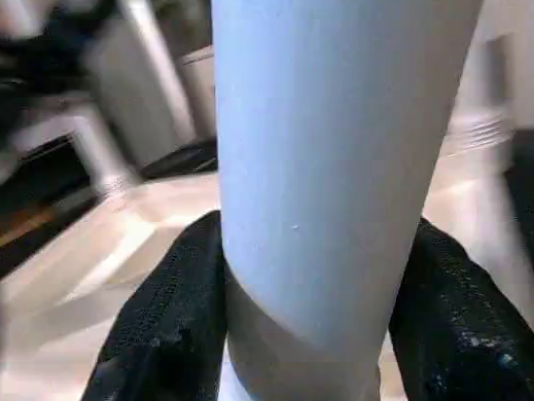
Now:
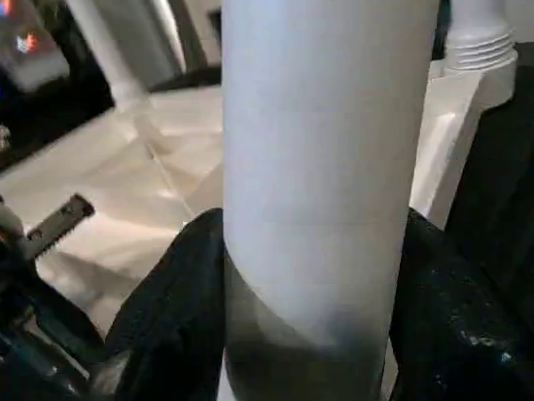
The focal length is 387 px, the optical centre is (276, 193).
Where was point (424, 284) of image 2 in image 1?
on the gripper
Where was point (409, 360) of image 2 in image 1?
on the gripper
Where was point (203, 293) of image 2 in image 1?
on the gripper
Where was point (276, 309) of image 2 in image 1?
moved
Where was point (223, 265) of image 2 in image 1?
on the gripper
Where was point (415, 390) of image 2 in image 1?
on the gripper
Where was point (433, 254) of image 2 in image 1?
on the gripper
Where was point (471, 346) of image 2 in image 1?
on the gripper
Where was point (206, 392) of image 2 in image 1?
on the gripper
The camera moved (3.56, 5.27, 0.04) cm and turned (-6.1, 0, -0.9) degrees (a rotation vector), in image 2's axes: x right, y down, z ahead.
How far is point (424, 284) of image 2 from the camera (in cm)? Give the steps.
In image 1: it moves with the camera, so can't triangulate
Depth ≈ 7.2 cm
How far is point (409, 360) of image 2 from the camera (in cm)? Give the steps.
In image 1: it moves with the camera, so can't triangulate
Depth ≈ 7.7 cm
